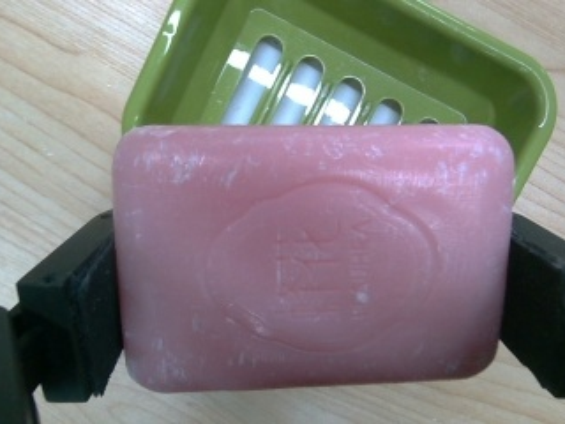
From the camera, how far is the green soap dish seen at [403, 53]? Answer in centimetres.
14.0 centimetres
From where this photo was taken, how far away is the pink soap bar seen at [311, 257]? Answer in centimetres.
6.6 centimetres
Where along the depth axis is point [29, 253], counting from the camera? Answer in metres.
0.163 metres
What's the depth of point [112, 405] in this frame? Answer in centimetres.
17.0 centimetres
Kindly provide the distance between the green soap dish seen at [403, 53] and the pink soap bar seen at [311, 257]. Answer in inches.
4.2 inches
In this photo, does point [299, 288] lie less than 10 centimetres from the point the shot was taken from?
yes
